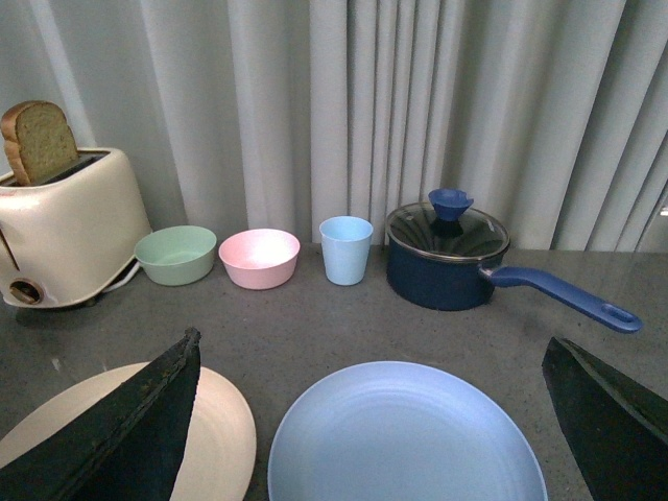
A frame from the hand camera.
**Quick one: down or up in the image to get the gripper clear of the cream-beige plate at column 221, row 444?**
up

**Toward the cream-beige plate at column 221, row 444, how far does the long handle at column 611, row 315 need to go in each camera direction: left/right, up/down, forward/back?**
37.6 cm to the left, 10.9 cm down, 4.0 cm back

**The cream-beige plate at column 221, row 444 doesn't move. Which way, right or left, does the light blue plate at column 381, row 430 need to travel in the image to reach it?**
left

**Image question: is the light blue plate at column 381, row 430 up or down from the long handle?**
down

